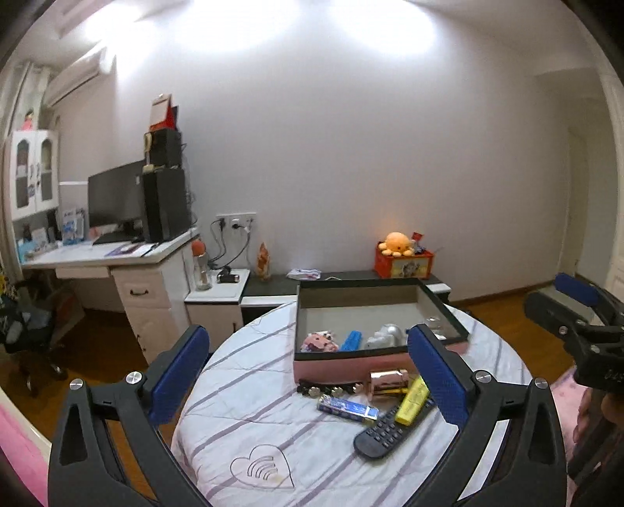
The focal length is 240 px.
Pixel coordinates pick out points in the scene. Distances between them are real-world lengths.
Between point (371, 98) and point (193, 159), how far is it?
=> roughly 114.4 cm
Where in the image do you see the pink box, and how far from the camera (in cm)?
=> (371, 366), 31.0 cm
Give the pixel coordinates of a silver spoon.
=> not in the image
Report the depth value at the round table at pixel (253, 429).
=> roughly 23.4 cm
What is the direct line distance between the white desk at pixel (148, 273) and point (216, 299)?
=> roughly 37.1 cm
